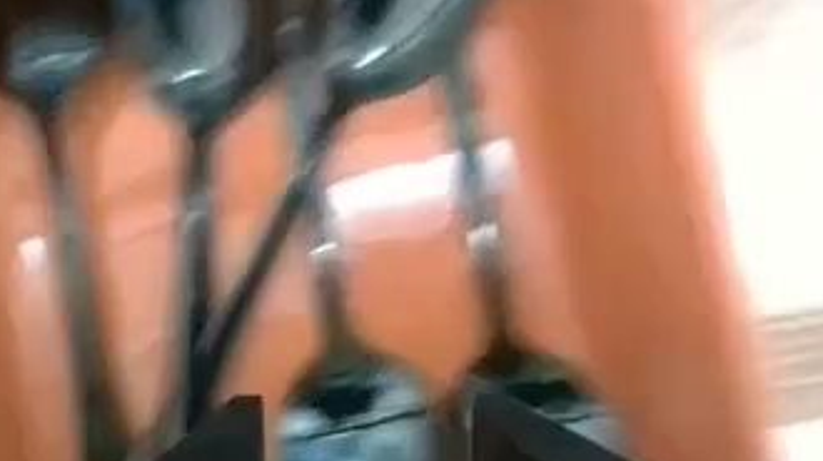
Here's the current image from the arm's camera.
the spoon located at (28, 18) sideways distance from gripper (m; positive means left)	0.08
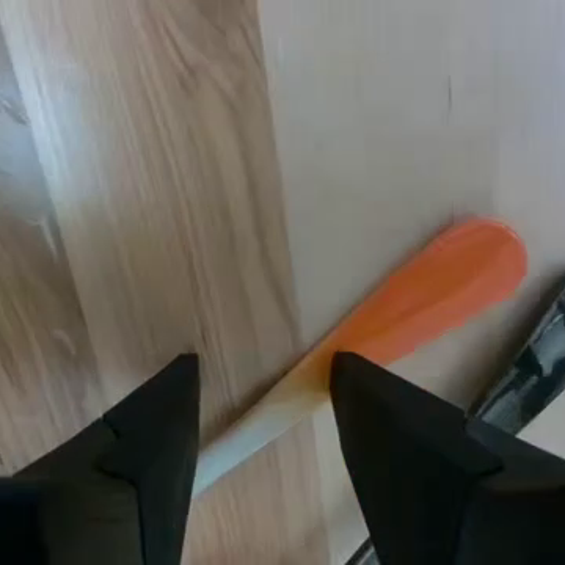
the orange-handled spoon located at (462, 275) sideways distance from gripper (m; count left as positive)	-0.04
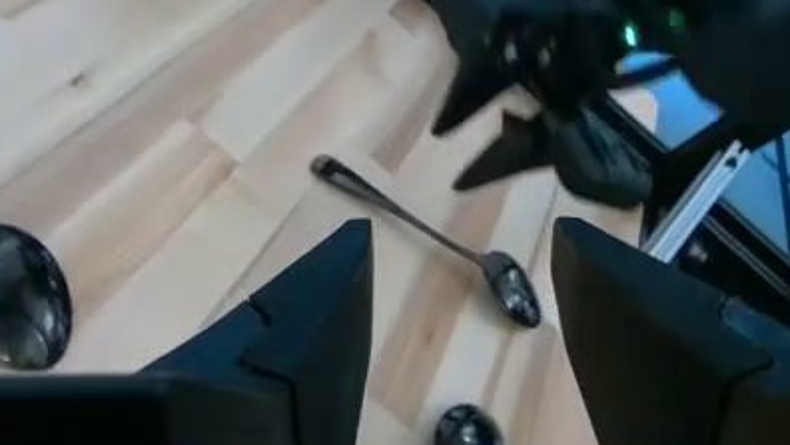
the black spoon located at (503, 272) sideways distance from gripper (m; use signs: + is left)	-0.06
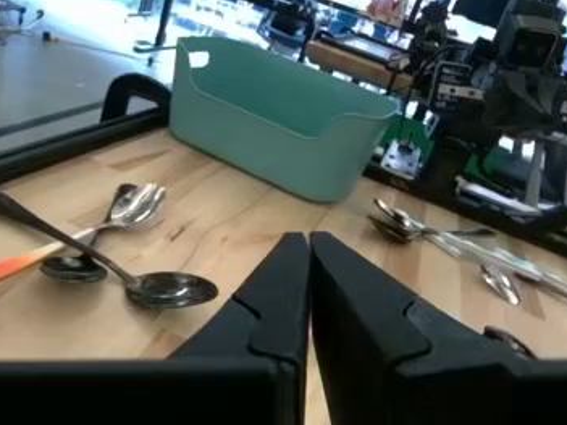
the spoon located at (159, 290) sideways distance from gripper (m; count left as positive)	0.08
